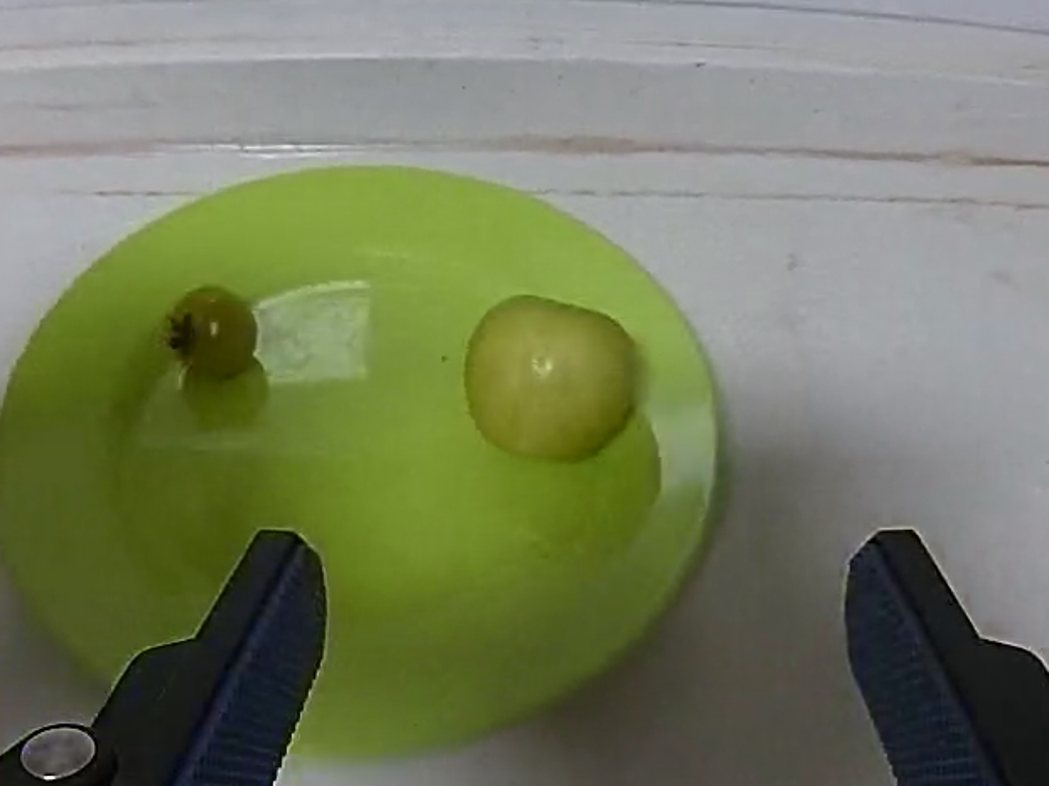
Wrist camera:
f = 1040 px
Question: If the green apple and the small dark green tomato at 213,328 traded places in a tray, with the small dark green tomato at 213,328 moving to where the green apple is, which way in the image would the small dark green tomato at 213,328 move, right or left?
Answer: right

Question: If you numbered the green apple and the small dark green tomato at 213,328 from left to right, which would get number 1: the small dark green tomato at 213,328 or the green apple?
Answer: the small dark green tomato

